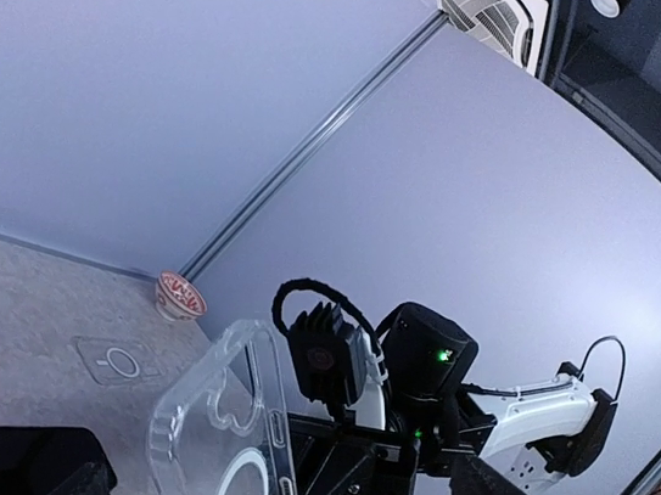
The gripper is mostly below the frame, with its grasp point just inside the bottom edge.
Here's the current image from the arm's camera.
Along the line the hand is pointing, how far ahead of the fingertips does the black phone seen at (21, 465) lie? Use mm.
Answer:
141 mm
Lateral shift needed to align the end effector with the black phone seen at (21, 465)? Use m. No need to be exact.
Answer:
0.22 m to the left
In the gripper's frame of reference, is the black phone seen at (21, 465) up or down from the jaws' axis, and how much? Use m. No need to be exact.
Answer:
0.20 m down
